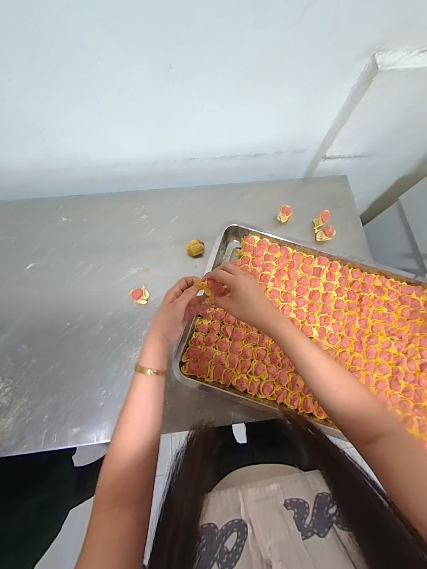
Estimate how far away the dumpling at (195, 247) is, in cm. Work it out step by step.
Edge pixels: (185, 248), (204, 248)
Physical size: about 4.8 cm
Size in pixels = 204 - 185 = 19 px
Focal length: about 220 px
Distance from the camera = focal length * physical size / size in pixels = 220 * 4.8 / 19 = 55.6 cm
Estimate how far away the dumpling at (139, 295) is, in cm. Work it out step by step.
Edge pixels: (129, 294), (150, 294)
Physical size: about 4.8 cm
Size in pixels = 150 - 129 = 21 px
Distance from the camera = focal length * physical size / size in pixels = 220 * 4.8 / 21 = 50.3 cm
